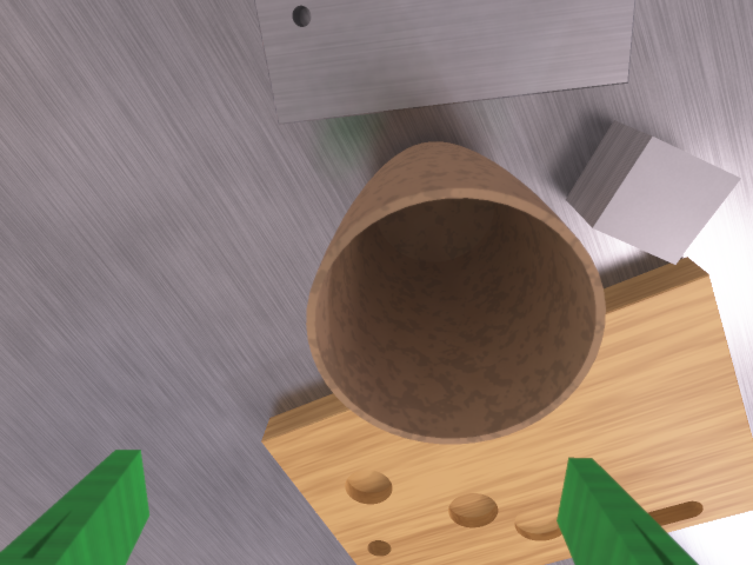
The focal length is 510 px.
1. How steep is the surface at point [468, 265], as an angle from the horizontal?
About 81°
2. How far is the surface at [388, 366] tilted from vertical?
About 3°
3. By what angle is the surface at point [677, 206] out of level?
About 0°
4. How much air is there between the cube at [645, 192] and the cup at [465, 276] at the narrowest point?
About 22 millimetres
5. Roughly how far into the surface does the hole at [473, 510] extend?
About 6 millimetres
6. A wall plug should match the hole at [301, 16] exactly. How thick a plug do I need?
About 6 millimetres
